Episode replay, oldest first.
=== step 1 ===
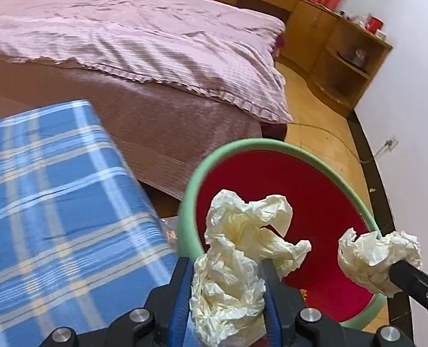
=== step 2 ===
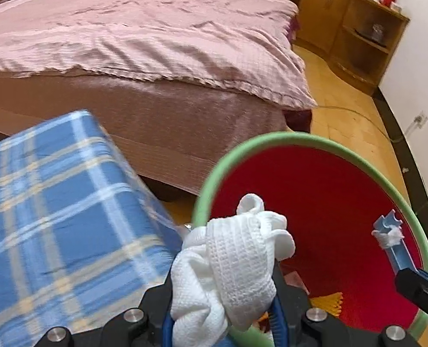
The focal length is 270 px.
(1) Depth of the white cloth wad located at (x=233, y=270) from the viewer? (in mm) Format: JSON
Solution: {"estimate_mm": 88}
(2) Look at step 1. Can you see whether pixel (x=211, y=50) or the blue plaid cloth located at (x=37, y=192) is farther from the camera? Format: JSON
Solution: {"estimate": "pixel (x=211, y=50)"}
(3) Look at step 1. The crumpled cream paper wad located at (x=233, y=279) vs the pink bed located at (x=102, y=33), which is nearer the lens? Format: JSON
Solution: {"estimate": "crumpled cream paper wad"}
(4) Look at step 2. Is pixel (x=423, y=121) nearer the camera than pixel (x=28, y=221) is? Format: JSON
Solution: {"estimate": false}
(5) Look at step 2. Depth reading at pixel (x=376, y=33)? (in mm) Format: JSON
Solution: {"estimate_mm": 1727}
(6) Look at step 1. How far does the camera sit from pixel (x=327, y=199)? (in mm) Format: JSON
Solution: {"estimate_mm": 347}
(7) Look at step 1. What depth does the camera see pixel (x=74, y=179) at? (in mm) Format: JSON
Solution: {"estimate_mm": 250}
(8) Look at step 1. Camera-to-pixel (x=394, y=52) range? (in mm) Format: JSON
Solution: {"estimate_mm": 1574}
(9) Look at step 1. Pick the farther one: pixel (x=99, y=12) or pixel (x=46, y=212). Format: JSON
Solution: {"estimate": "pixel (x=99, y=12)"}
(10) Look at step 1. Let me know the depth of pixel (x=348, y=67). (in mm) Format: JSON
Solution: {"estimate_mm": 2055}
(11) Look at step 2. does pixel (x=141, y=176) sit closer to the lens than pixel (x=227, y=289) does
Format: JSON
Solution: {"estimate": false}
